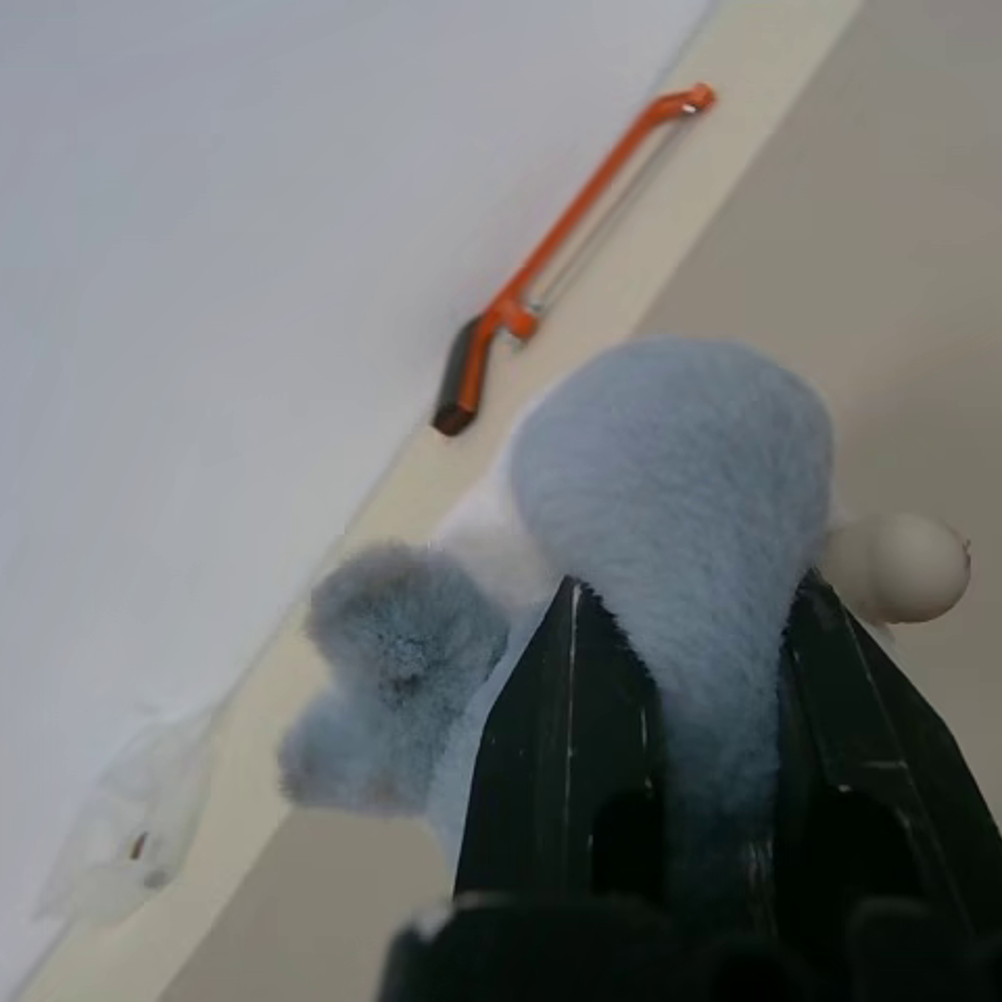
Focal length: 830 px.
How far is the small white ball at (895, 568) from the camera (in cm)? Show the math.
Actual size ≈ 1.3 cm
Endpoints: (895, 514), (895, 623)
Apparent size = 623 - 514 = 109 px
Distance from the camera = focal length * actual size / apparent size = 830 * 1.3 / 109 = 9.9 cm
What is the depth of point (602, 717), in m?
0.065
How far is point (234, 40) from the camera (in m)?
0.452
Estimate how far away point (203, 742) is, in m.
0.587
